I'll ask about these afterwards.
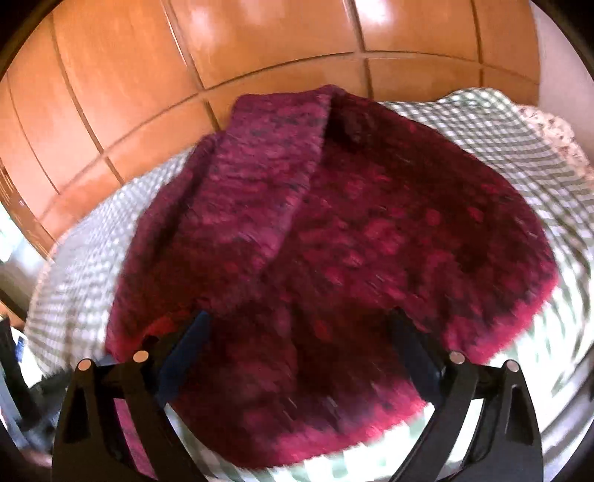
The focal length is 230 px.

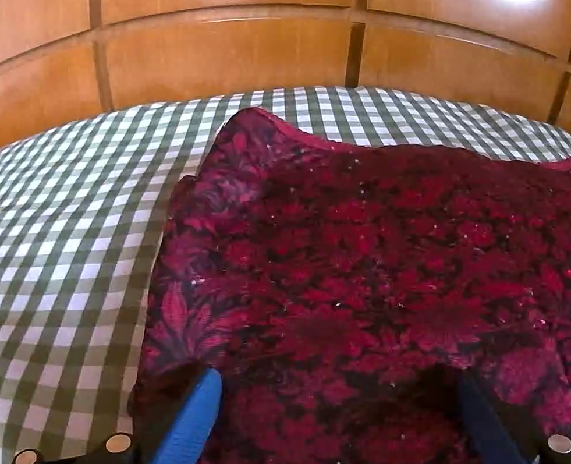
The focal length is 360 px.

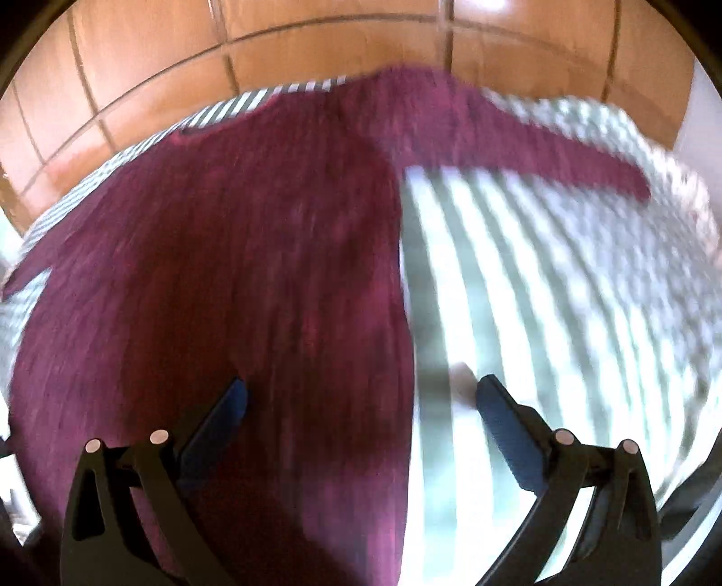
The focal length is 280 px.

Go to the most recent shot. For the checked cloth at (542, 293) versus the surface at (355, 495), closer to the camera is the surface at (355, 495).
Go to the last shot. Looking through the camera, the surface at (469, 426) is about ten centimetres away.
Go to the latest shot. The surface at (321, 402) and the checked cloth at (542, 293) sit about thirteen centimetres from each other.
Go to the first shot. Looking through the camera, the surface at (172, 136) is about fifty-three centimetres away.
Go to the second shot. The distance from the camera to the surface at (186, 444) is eight centimetres.
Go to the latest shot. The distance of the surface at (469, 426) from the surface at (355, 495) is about five centimetres.
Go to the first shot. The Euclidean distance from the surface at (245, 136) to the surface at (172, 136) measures forty-two centimetres.
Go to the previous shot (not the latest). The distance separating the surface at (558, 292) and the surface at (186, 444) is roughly fourteen centimetres.
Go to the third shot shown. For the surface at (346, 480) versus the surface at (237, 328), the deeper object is the surface at (237, 328).
